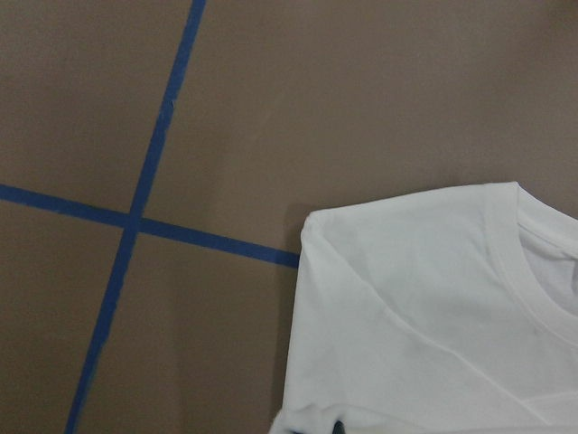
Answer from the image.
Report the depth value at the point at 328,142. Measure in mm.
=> 307 mm
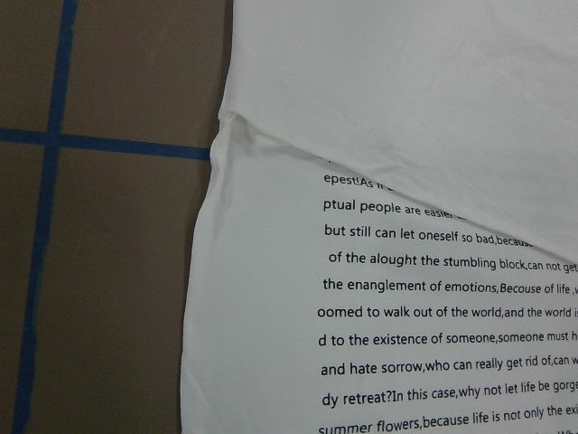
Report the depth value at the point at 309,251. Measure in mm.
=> 349 mm
